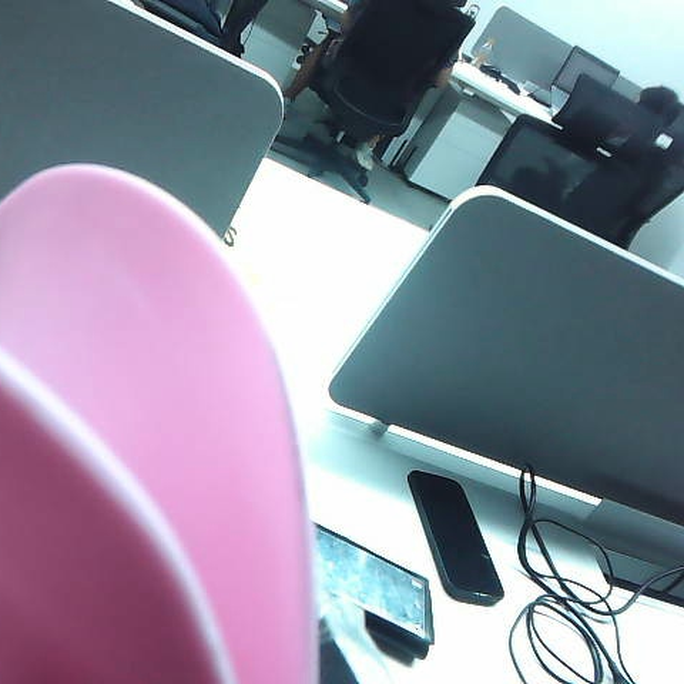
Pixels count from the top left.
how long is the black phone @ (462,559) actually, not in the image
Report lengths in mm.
I'd say 164 mm.
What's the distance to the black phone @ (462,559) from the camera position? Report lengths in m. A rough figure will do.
About 0.73 m.
